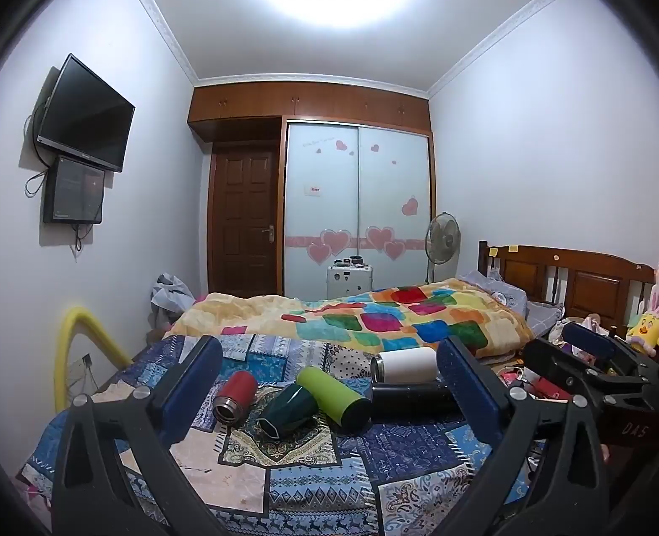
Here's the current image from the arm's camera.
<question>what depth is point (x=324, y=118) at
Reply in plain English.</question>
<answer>From where the picture was taken, point (x=324, y=118) is about 2.21 m away.</answer>
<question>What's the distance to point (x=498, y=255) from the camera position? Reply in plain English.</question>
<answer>Measured from the camera, point (x=498, y=255) is 1.54 m away.</answer>
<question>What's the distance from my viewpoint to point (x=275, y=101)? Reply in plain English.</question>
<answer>The distance from the camera to point (x=275, y=101) is 2.12 m.</answer>
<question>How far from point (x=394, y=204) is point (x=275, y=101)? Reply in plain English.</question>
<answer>Point (x=275, y=101) and point (x=394, y=204) are 1.58 m apart.</answer>
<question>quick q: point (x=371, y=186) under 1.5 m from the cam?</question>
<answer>no</answer>
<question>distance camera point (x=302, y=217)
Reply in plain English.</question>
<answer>From where the picture was taken, point (x=302, y=217) is about 2.35 m away.</answer>
